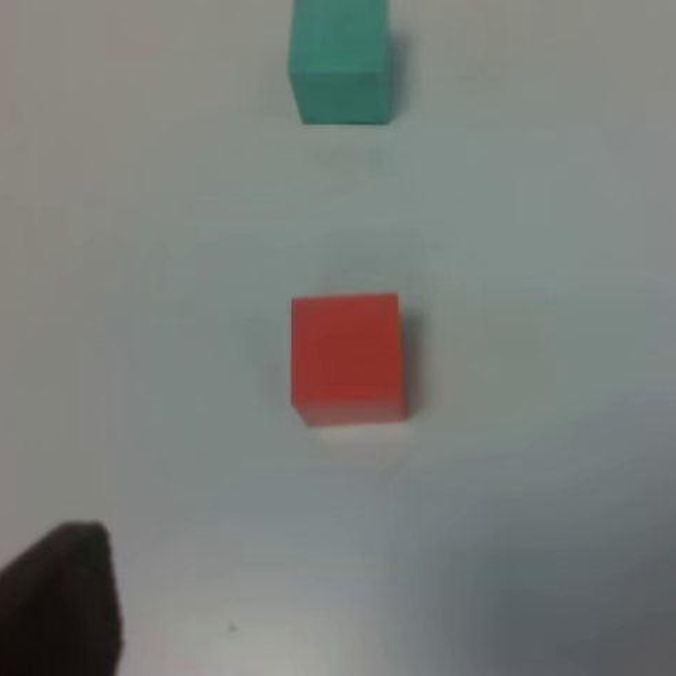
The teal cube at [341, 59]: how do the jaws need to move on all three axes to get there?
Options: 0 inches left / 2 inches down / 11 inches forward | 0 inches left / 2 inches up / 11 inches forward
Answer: 0 inches left / 2 inches up / 11 inches forward
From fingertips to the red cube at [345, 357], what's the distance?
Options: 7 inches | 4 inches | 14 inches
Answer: 7 inches
